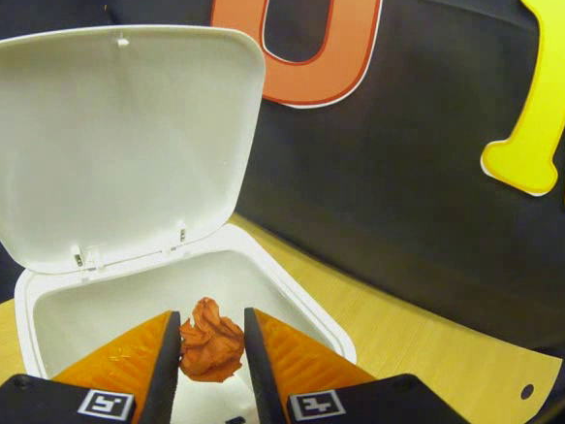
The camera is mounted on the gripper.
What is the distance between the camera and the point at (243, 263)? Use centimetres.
28.0 cm
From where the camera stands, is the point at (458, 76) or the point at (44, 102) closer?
the point at (44, 102)
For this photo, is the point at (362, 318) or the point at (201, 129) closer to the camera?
the point at (201, 129)
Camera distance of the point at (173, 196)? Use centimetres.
22.7 cm
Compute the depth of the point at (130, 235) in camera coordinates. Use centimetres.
22.7 cm
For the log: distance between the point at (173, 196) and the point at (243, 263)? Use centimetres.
9.8 cm
